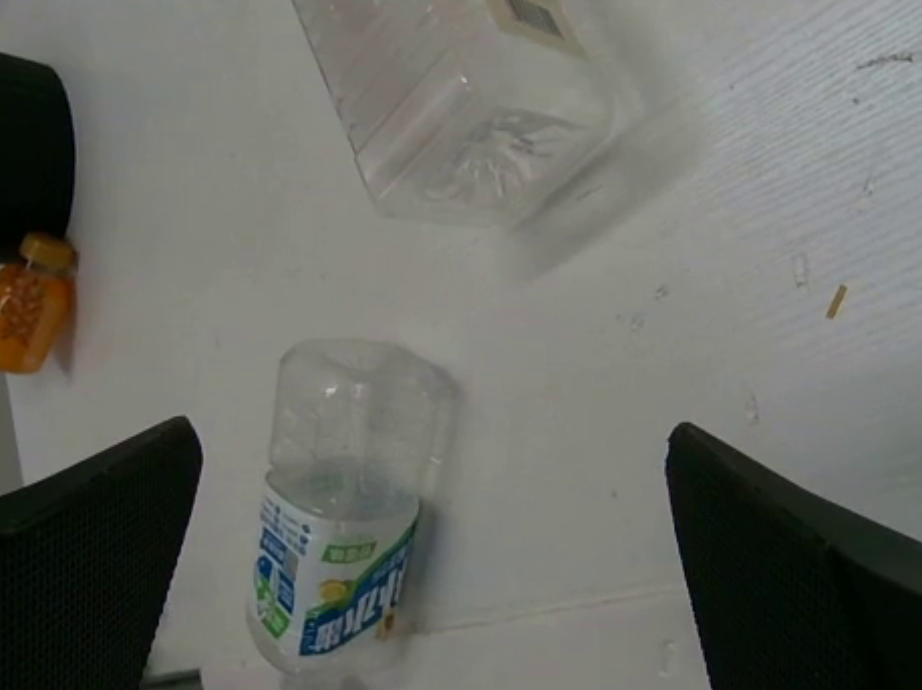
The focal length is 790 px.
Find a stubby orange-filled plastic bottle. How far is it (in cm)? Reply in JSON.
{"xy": [29, 304], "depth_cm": 66.2}
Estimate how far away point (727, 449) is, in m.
0.128
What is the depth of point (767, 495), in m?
0.105
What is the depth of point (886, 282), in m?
0.237
